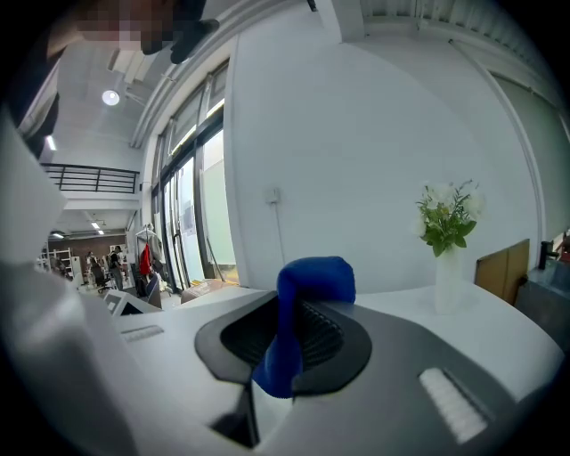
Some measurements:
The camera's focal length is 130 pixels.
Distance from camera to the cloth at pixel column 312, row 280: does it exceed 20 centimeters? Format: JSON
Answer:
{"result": false}
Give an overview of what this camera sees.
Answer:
A gripper holds a soft-looking blue item above a white table, with a vase of flowers standing to the right. Behind it is a plain white wall with tall windows on the left. Further back on the left is a larger indoor area with a railing above it and a red garment-like item below.
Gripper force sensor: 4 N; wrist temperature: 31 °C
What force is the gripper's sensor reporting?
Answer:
4 N
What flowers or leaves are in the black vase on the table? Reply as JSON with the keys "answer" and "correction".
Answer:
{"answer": "white flowers with green leaves", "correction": "the vase is white, not black"}
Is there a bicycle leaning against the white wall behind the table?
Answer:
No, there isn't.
